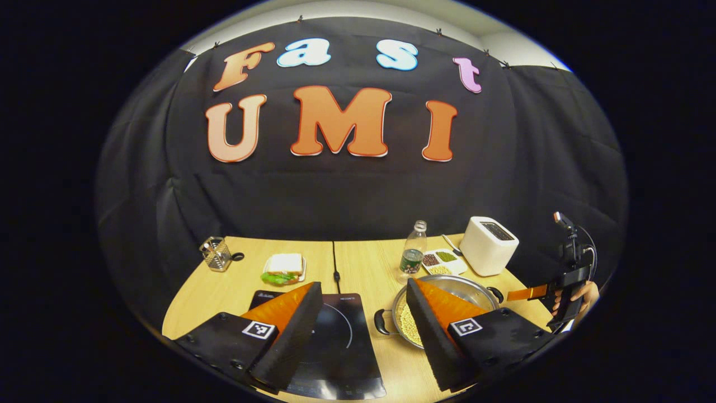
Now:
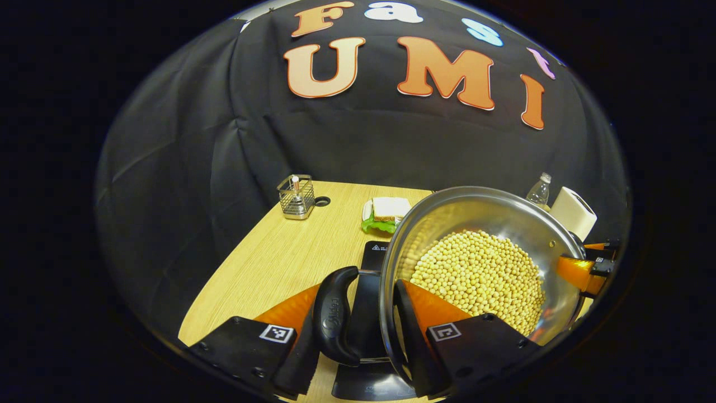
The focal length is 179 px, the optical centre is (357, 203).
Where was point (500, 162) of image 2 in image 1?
[403, 203]
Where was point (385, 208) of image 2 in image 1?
[279, 263]
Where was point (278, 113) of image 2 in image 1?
[205, 175]
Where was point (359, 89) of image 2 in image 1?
[261, 153]
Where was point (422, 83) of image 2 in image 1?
[312, 141]
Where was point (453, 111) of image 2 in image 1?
[345, 164]
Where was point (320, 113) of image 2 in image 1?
[234, 177]
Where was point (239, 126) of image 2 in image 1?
[174, 184]
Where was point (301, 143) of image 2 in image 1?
[223, 202]
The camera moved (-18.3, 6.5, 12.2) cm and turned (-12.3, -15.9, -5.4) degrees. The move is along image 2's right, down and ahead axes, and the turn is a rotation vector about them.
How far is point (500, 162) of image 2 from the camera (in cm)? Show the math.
In image 1: (403, 203)
Lens distortion: too large to triangulate
Depth ≈ 53.6 cm
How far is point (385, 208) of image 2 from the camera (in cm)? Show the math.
In image 1: (279, 263)
Lens distortion: too large to triangulate
Depth ≈ 43.6 cm
